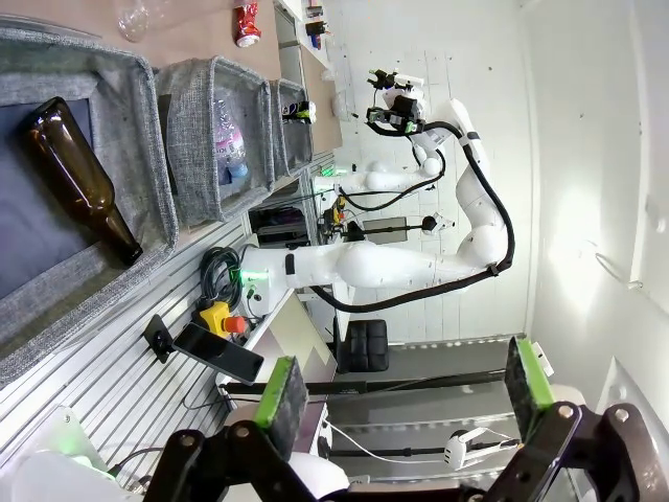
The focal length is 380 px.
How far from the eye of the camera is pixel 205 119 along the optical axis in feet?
1.355

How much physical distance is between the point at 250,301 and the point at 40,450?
0.714m

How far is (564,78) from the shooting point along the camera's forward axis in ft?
7.649

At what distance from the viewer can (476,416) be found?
323.8cm

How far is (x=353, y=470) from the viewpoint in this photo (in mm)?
2724

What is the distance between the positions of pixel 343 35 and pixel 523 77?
69.11 inches

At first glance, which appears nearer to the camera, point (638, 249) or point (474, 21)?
point (638, 249)

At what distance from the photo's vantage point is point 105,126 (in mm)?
345

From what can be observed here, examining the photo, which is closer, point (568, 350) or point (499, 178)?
point (568, 350)

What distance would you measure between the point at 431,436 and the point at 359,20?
3946 mm

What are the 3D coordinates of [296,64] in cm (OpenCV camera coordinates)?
(-19.4, -98.6, 176.7)

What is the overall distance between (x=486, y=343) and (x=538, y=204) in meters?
1.671

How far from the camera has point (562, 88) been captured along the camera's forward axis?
2.404m

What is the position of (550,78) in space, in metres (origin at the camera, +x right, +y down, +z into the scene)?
(1.824, -1.499, 2.585)

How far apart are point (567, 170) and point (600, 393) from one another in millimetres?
1754

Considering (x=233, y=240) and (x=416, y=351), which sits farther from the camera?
(x=416, y=351)

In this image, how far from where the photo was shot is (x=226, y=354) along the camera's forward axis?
642 mm

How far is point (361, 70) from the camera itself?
3294 mm

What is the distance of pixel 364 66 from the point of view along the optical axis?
327.1cm

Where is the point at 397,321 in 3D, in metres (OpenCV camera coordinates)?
(0.715, 0.731, 4.185)

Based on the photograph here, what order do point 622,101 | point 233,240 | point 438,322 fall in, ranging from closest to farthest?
point 233,240 < point 622,101 < point 438,322

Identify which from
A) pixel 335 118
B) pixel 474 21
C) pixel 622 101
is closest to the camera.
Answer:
pixel 622 101

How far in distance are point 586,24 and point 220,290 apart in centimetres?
270.5
